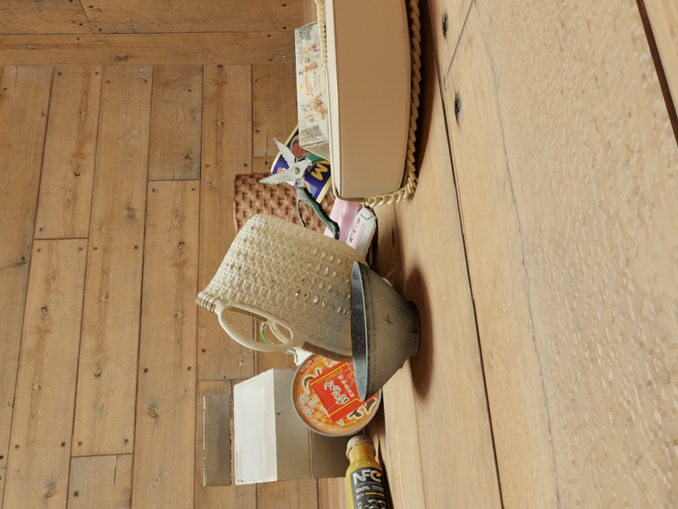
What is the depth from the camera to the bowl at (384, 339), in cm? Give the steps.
Edge pixels: (360, 262), (366, 400)
Physical size across the line of sight: about 13.5 cm
Size in pixels = sqrt((366 - 360)^2 + (400 - 262)^2) = 138 px
Focal length: about 670 px
Depth = focal length * physical size / size in pixels = 670 * 13.5 / 138 = 65.5 cm
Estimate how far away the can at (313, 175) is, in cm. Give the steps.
Edge pixels: (276, 155), (330, 189)
Physical size across the line of sight: about 10.0 cm
Size in pixels = sqrt((330 - 276)^2 + (189 - 155)^2) = 64 px
Depth = focal length * physical size / size in pixels = 670 * 10.0 / 64 = 104.7 cm
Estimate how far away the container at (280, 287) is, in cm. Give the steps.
Edge pixels: (196, 298), (350, 317)
Physical size across the line of sight: about 18.9 cm
Size in pixels = sqrt((350 - 196)^2 + (317 - 298)^2) = 155 px
Depth = focal length * physical size / size in pixels = 670 * 18.9 / 155 = 81.7 cm
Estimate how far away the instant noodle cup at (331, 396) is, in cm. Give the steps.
Edge pixels: (291, 395), (381, 395)
Physical size across the line of sight: about 12.9 cm
Size in pixels = 381 - 291 = 90 px
Depth = focal length * physical size / size in pixels = 670 * 12.9 / 90 = 96.0 cm
